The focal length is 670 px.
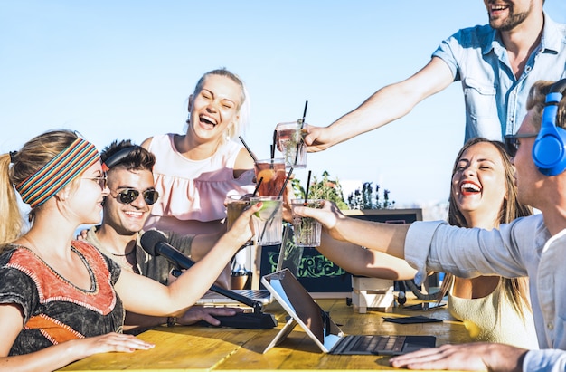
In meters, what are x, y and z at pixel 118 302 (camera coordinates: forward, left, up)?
(2.77, 0.68, -0.49)

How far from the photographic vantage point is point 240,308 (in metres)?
3.20

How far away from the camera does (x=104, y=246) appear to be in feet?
12.0

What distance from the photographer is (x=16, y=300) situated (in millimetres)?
2223

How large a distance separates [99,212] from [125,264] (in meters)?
0.93

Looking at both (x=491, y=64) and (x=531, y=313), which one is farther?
(x=491, y=64)

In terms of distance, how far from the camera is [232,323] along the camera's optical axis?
2924mm

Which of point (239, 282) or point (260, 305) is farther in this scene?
point (239, 282)

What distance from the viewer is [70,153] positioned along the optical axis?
267cm

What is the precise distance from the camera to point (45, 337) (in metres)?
2.38

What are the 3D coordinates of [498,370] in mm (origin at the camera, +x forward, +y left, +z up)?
(1899, -615, -526)

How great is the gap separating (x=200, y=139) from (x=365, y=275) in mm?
1416

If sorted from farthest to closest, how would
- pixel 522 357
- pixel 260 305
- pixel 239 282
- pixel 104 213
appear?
pixel 239 282 → pixel 104 213 → pixel 260 305 → pixel 522 357

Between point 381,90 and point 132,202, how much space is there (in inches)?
68.8

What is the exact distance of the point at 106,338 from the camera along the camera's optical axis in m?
2.35

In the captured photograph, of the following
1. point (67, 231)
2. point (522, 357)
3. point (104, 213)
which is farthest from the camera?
point (104, 213)

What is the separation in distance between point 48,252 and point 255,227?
2.65 ft

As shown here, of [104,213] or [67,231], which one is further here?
[104,213]

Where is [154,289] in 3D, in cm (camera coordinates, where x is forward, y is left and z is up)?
(290, 56, -45)

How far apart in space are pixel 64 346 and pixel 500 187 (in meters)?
2.20

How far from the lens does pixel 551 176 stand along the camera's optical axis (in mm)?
2018

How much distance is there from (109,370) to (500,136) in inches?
115

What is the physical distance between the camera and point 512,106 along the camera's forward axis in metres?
4.12
